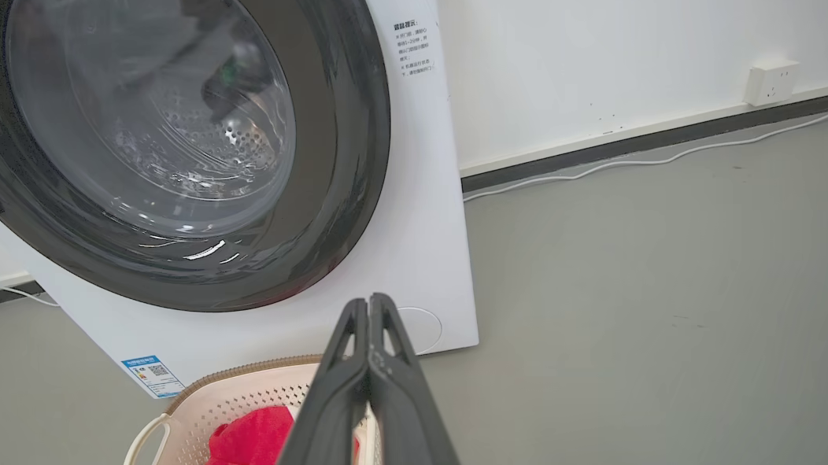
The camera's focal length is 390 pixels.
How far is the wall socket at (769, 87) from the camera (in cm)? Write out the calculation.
Actual size ≈ 11.9 cm
Endpoints: (765, 104), (776, 60)
Size in pixels = sqrt((776 - 765)^2 + (104 - 60)^2) = 45 px
Distance = focal length * actual size / size in pixels = 390 * 11.9 / 45 = 103.1 cm
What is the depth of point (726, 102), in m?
1.115
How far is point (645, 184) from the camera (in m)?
1.046
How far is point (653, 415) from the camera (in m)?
0.554
